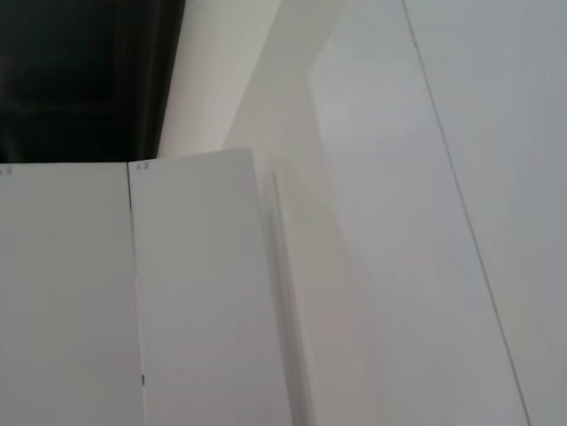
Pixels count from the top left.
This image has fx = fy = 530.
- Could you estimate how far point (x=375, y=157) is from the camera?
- 0.91 meters
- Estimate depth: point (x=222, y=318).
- 1.44 meters
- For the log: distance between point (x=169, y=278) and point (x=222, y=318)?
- 0.19 meters
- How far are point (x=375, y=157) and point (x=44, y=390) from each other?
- 1.05 meters
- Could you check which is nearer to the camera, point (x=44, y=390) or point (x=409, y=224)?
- point (x=409, y=224)
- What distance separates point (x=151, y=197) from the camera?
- 1.55 meters
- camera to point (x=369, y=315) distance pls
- 0.97 meters
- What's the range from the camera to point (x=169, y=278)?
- 1.48 meters
